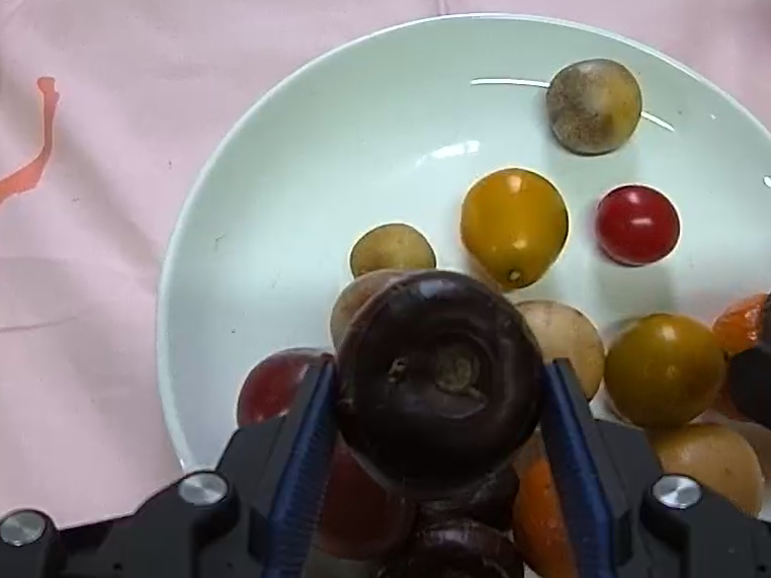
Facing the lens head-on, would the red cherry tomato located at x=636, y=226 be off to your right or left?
left
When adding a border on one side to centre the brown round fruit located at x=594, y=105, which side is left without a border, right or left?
left
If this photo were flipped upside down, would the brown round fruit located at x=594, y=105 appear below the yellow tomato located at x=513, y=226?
yes
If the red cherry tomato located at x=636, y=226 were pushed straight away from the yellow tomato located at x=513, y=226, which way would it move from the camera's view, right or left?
right
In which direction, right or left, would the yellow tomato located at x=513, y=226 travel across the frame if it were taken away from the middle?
right
